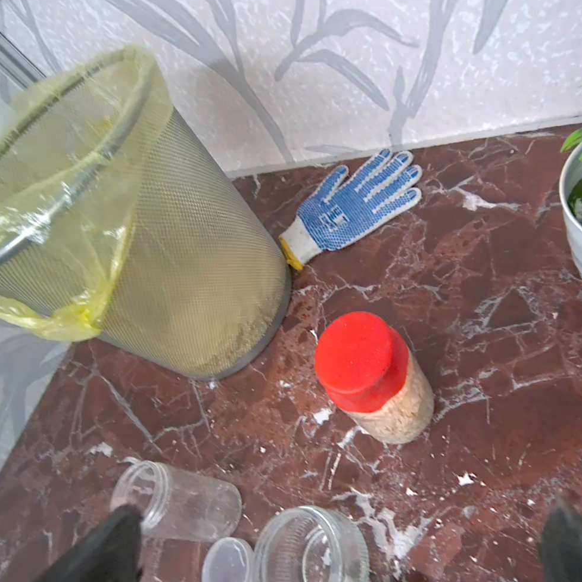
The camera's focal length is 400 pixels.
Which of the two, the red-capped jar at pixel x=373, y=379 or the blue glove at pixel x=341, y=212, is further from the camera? blue glove
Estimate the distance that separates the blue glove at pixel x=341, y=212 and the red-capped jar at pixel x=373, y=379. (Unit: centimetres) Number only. 32.7
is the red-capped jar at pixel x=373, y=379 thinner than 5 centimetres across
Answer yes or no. no
